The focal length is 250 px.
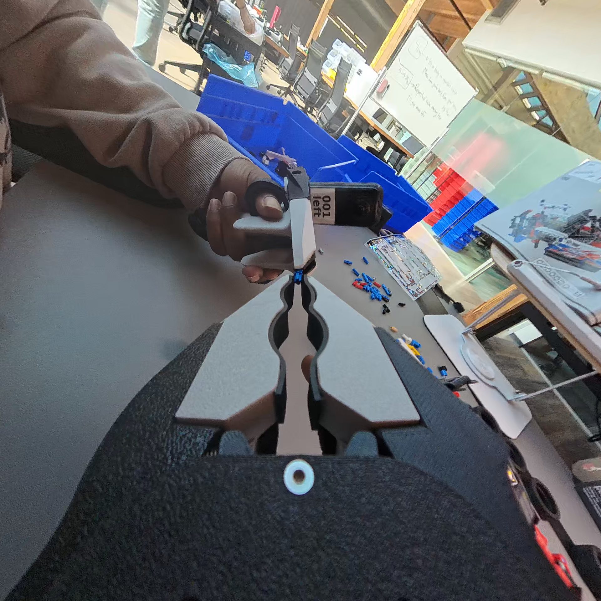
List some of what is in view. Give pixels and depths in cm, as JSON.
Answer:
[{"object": "printed instruction booklet", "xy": [563, 228], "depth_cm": 38.9}, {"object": "grey tabletop", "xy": [82, 293], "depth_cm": 19.0}, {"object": "tan sleeve", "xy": [130, 106], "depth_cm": 24.4}, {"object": "shiny plastic sheet", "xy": [405, 264], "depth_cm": 57.0}]

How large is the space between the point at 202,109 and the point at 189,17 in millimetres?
2846

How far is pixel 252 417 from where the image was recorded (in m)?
0.067

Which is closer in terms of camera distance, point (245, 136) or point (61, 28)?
point (61, 28)

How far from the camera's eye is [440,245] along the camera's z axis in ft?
14.716

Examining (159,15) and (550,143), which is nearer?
(159,15)

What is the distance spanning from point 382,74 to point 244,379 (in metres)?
3.227

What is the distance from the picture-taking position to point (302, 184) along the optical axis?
197 mm

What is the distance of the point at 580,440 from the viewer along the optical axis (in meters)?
2.369

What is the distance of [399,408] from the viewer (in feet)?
0.218

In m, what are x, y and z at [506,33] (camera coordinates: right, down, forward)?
(3.236, -4.188, 3.952)

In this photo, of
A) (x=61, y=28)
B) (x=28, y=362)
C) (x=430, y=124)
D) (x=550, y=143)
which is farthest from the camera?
(x=550, y=143)

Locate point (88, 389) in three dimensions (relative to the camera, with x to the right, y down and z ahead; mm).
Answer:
(-132, 55, 157)

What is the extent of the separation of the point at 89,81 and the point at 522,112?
603.4 cm

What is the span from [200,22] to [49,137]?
302.7 cm

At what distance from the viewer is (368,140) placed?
3849 millimetres

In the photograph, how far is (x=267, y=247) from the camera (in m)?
0.227

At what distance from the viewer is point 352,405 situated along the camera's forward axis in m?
0.067
